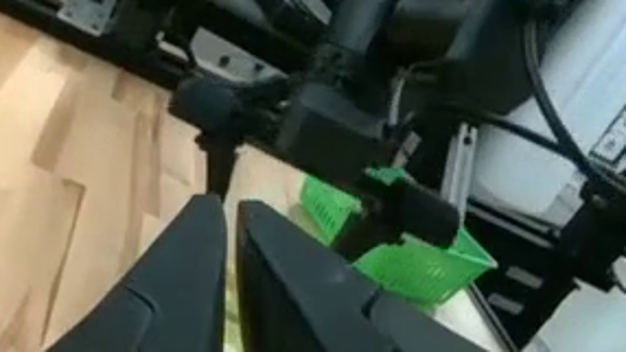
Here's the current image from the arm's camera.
> i need the depth for the surface at x=263, y=189
Give it in centimetres.
71.4 cm.
> Judging by depth only, is the surface at x=285, y=348 nearer to the viewer than the surface at x=226, y=9? Reply YES or NO.
YES.
> What's the z-distance of the surface at x=360, y=36 from the camera? Give it in centimetres.
42.9 cm.
> Which is closer: the surface at x=103, y=318, the surface at x=300, y=241?
The surface at x=103, y=318.
> Kindly provide the distance between the surface at x=360, y=36 and the surface at x=300, y=241. Give it in centimetres.
35.1 cm.
> From where this photo was taken, how far away is the surface at x=103, y=215? Give it in centimetres.
52.6 cm.
> How far is the surface at x=103, y=318 to the surface at x=103, y=215? Give it in centimetres.
47.9 cm.
